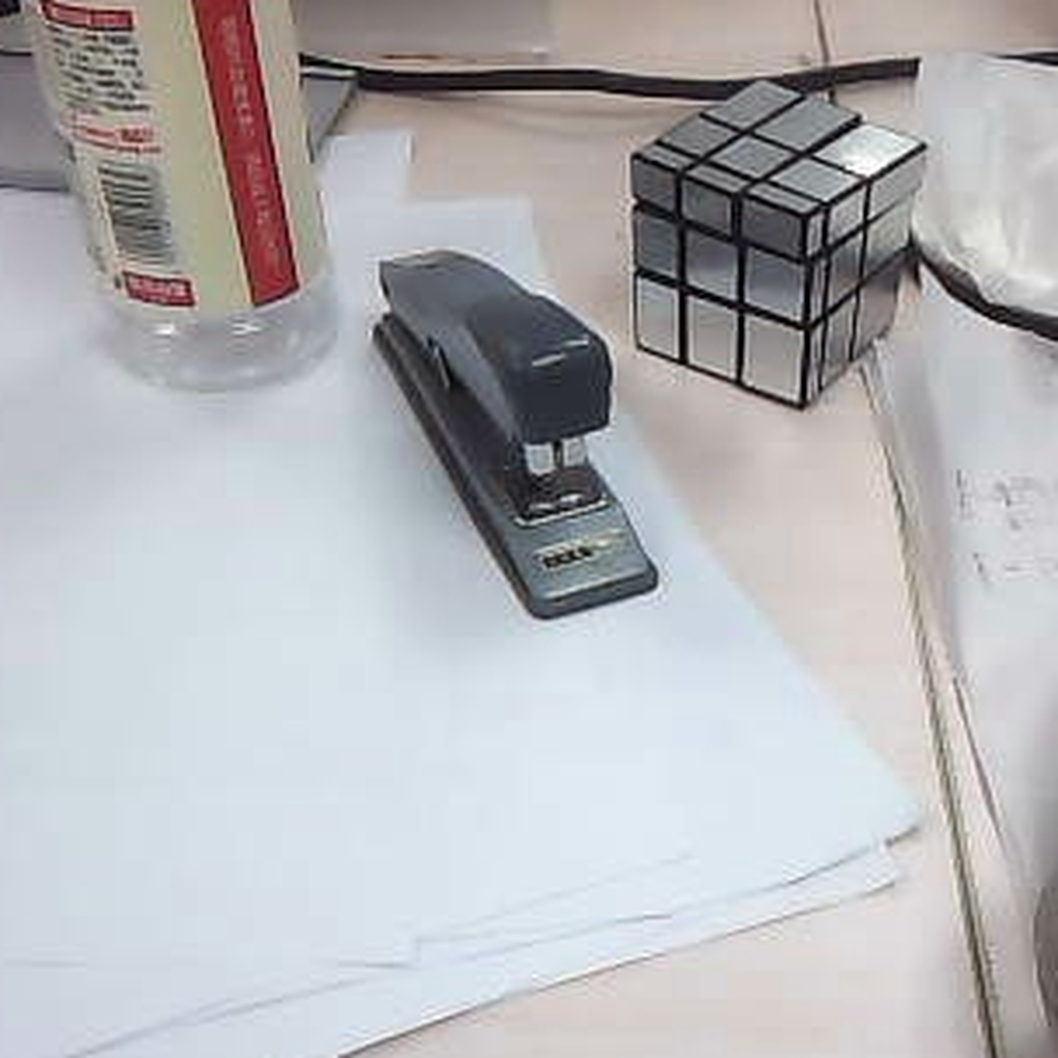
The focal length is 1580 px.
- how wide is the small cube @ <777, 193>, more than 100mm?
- No.
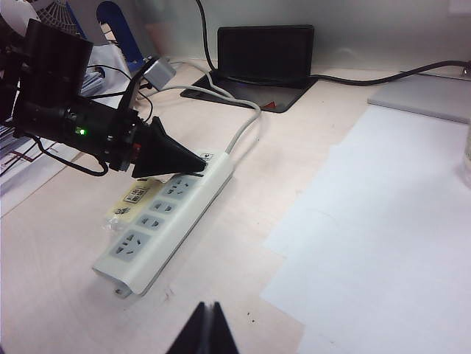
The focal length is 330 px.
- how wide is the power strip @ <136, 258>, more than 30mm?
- Yes.
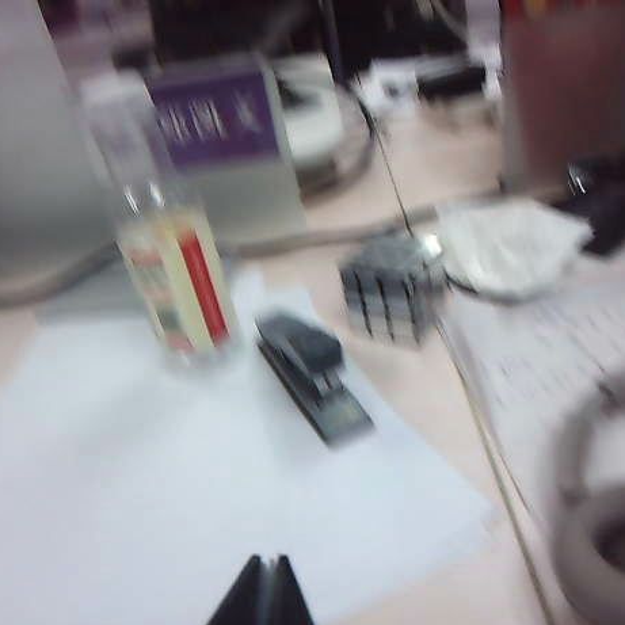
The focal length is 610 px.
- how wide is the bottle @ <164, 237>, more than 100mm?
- No.
